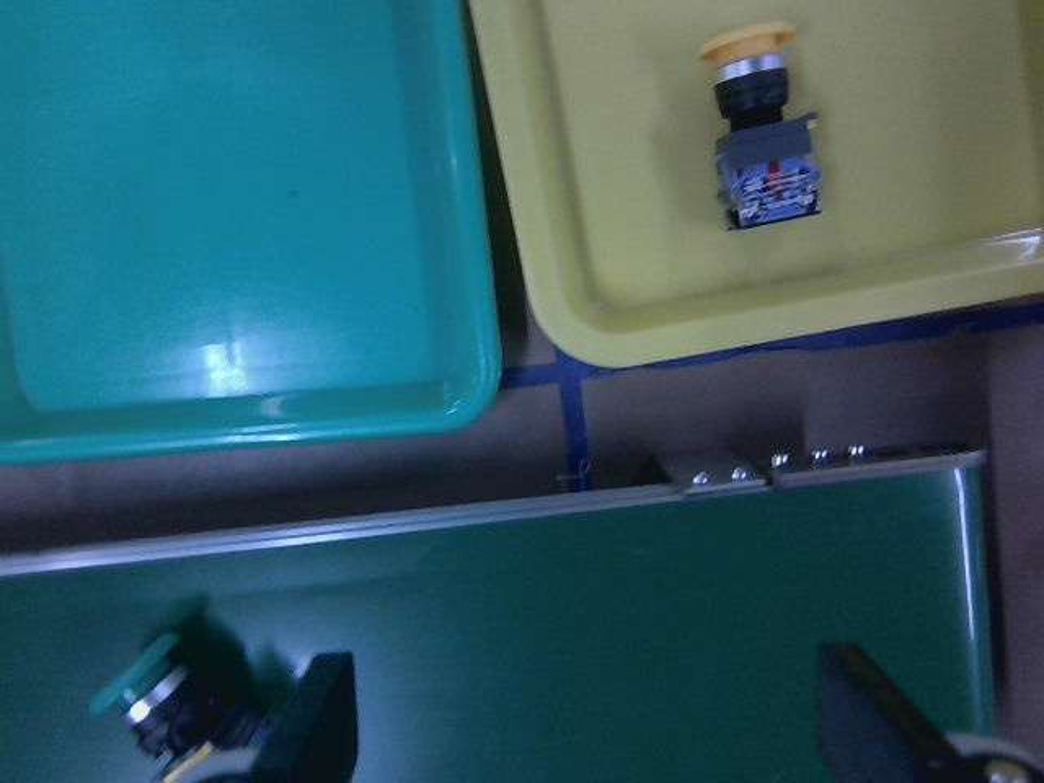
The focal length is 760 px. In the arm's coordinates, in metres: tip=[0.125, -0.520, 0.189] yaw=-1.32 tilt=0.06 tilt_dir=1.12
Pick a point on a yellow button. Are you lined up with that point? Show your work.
Yellow button: pixel (759, 139)
Going straight down, the gripper lands at: (573, 520)
Offset right in the picture ≈ 0.075 m
Offset up in the picture ≈ 0.145 m
Picture right, in the arm's axes = (cos(yaw), sin(yaw)) = (cos(-1.32), sin(-1.32)) = (0.248, -0.969)
Picture up, in the arm's axes = (-sin(yaw), cos(yaw)) = (0.969, 0.248)
Move = offset right × picture right + offset up × picture up = 0.075 × (0.248, -0.969) + 0.145 × (0.969, 0.248) = (0.159, -0.037) m
New position = tip + move = (0.125, -0.520) + (0.159, -0.037) = (0.284, -0.557) m
Length of the move = √(0.159² + (-0.037)²) = 0.163 m
Lined up (within 0.02 m)? 0.163 ≥ 0.02, so no
